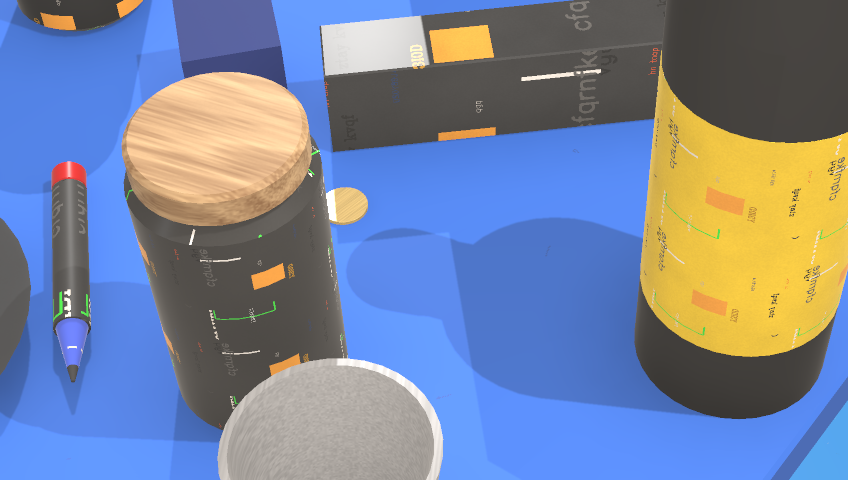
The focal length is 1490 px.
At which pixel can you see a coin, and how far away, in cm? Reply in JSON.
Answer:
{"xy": [346, 205], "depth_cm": 66.2}

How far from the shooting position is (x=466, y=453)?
57.5 centimetres

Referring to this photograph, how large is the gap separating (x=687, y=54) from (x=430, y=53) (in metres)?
0.210

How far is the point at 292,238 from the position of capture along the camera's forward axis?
50.8 cm

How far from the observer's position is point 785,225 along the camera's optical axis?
0.496 m

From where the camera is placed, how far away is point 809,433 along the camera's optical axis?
583mm

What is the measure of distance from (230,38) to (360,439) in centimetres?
22.7

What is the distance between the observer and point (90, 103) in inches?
28.26

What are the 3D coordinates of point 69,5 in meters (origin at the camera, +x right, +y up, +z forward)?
(-0.174, 0.115, 0.734)

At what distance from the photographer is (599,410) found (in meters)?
0.585

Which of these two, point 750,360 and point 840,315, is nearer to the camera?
point 750,360

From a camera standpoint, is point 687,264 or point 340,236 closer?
point 687,264

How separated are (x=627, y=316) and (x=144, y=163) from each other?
8.73 inches

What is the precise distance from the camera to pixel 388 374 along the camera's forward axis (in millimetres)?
504

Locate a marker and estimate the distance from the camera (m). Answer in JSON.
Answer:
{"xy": [70, 262], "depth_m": 0.629}

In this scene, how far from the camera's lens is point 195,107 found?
1.679 feet

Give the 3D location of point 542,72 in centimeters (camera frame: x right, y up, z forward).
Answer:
(5.3, 7.5, 66.4)

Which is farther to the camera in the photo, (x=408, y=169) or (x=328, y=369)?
(x=408, y=169)

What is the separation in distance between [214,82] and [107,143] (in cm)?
19.4
